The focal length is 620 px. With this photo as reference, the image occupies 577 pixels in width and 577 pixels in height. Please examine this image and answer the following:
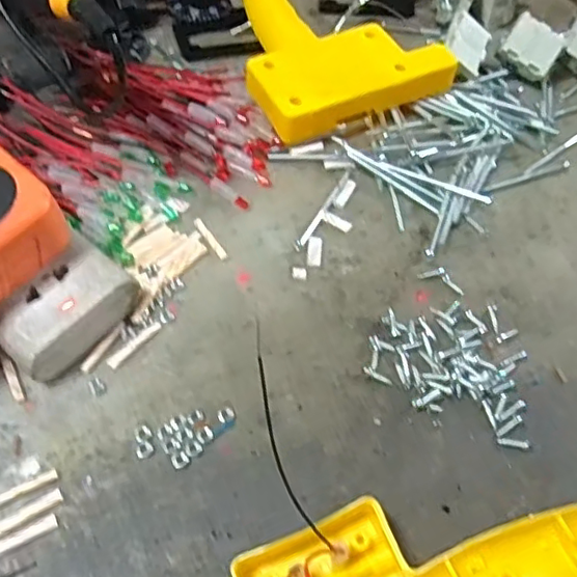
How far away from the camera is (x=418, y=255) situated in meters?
0.348

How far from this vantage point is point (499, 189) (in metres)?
0.380

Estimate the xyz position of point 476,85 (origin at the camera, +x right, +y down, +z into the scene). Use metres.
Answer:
(0.129, -0.140, 0.427)

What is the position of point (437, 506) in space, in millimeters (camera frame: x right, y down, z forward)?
(63, 93, 268)

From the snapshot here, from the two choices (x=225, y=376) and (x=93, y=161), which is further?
(x=93, y=161)

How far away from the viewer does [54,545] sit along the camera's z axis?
0.816ft

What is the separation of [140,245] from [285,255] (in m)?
0.079

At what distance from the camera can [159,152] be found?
37.6cm

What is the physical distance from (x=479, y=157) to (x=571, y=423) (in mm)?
172

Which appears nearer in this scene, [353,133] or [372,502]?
[372,502]

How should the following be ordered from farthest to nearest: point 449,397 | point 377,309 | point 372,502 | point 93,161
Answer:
point 93,161
point 377,309
point 449,397
point 372,502

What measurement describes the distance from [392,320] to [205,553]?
0.457ft

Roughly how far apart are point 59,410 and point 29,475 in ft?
0.100

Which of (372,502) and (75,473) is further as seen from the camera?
(75,473)

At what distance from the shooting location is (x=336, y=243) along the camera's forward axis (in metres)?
0.349

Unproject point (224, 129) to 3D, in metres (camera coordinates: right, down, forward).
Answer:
(-0.039, -0.097, 0.377)

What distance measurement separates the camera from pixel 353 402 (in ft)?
0.964

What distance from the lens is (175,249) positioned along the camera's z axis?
33.5cm

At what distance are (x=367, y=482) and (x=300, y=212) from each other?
16.0 centimetres

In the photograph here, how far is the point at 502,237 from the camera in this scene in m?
0.361

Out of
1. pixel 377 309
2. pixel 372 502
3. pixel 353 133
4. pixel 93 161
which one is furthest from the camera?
pixel 353 133

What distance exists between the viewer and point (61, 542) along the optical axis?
0.819ft

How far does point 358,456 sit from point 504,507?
0.065 m
